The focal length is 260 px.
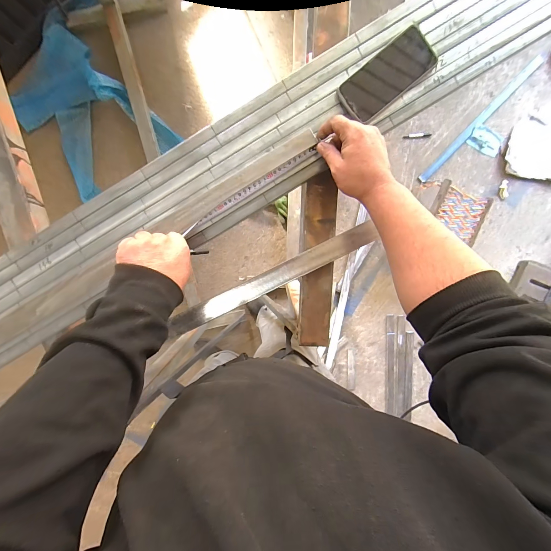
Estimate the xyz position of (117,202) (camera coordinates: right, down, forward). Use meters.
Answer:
(-0.271, -0.127, 0.452)

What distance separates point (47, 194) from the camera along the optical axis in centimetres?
123.5

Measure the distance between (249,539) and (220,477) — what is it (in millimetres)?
60

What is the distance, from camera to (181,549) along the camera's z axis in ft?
0.612

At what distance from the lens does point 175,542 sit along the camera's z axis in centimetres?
19.3

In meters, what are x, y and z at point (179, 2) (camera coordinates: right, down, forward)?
(-0.416, -1.181, 1.134)

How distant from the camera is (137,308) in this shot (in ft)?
1.053

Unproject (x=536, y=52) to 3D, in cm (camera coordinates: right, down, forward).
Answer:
(117.6, -100.4, 118.1)

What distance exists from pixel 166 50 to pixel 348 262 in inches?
50.12

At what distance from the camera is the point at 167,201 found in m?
0.455

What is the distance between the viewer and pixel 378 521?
15.9cm

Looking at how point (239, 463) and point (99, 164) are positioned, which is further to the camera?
point (99, 164)

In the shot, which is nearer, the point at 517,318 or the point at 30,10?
the point at 517,318

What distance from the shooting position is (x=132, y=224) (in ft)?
1.482

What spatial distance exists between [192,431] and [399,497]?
8.63 inches

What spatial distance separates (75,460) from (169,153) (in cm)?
43.0

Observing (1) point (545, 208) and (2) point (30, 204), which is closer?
(2) point (30, 204)

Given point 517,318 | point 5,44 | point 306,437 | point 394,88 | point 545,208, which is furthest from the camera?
point 545,208

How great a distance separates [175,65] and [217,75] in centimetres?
19.4

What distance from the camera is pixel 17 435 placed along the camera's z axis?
0.219m

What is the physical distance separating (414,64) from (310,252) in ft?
1.133

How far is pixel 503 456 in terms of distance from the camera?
0.190m

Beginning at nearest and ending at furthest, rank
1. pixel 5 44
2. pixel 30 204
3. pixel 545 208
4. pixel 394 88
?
pixel 394 88 → pixel 30 204 → pixel 5 44 → pixel 545 208
